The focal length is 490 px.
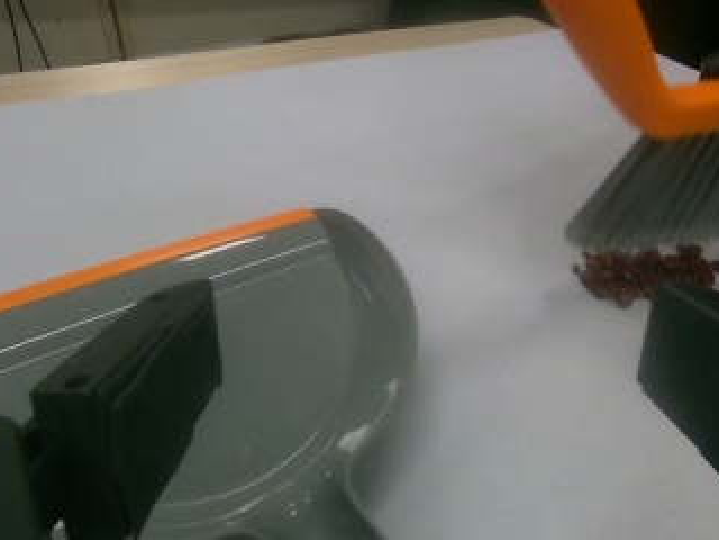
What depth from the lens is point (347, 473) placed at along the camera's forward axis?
17.1 centimetres

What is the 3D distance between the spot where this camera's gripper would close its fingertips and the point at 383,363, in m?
0.10

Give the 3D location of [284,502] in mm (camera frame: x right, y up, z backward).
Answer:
(-25, -77, -162)

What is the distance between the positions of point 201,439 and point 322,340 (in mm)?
62

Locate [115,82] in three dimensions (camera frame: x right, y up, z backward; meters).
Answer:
(-0.197, 0.152, -0.402)

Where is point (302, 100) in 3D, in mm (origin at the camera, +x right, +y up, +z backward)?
(-43, 129, -373)

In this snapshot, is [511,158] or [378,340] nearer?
[378,340]

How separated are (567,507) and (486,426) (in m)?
0.04

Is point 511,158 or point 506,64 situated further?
point 506,64

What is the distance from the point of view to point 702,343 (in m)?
0.07

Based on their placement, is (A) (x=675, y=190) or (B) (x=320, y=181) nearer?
(A) (x=675, y=190)

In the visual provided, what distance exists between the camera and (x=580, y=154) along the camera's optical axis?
363 millimetres

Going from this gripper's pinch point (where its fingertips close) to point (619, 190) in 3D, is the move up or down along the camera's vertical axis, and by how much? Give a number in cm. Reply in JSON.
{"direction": "up", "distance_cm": 4.4}

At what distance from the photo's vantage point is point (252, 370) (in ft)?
0.64

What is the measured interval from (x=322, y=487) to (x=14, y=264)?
0.561 ft

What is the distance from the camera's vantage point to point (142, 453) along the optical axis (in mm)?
67

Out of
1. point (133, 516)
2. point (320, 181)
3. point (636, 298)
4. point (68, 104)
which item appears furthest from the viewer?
point (68, 104)

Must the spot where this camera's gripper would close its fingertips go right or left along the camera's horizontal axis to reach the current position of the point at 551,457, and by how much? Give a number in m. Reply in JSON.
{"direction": "right", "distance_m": 0.059}

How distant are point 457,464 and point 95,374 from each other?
0.484 ft

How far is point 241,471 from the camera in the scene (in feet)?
0.55

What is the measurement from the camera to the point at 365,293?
0.760ft

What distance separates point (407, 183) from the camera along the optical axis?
0.31 metres

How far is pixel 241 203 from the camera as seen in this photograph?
0.900 feet

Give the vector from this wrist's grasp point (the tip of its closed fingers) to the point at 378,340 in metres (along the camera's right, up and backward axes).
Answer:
(-0.006, -0.024, -0.101)

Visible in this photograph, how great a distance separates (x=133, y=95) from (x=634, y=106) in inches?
12.50

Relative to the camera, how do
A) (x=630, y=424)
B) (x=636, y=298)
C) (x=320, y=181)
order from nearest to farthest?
(x=630, y=424), (x=636, y=298), (x=320, y=181)

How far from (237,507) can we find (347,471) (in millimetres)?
37
